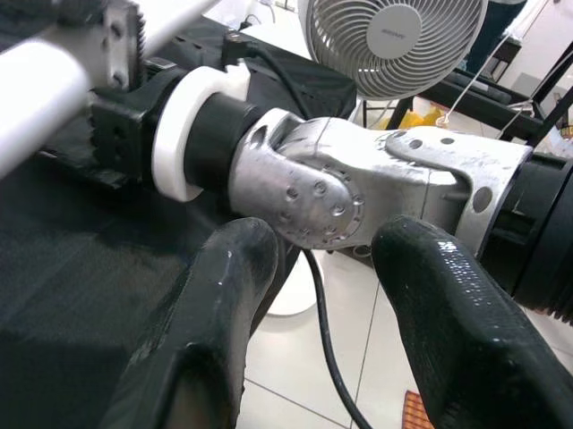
Looking at this photo, what's the depth of pixel (255,257)? Answer in cm. 8.7
Depth to pixel (12,264), please. Answer in cm. 15.8
Which is the closer of the two, pixel (542,214) or pixel (94,223)? pixel (542,214)
Please identify which of pixel (390,270) and pixel (81,353) is nearest the camera. pixel (390,270)
Taking depth into account, what's the distance between pixel (255,257) and pixel (390,270)? Answer in cm. 3.4
Quick one: depth of pixel (41,325)? Answer in cm. 14.5
